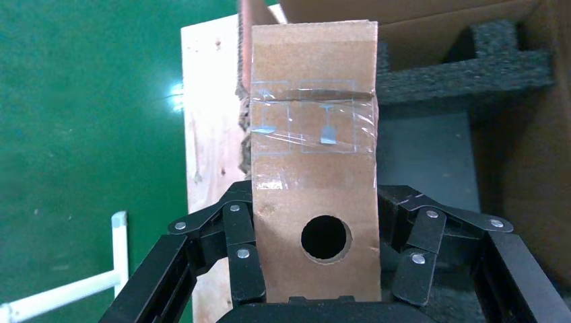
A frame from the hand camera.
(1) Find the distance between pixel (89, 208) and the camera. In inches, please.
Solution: 20.4
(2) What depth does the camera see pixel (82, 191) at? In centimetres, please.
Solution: 52.1
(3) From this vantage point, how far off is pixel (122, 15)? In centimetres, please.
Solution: 49.5
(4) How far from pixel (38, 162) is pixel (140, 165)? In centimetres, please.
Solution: 23.3
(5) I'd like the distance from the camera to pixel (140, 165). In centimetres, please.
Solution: 48.7
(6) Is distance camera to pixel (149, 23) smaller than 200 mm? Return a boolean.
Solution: False
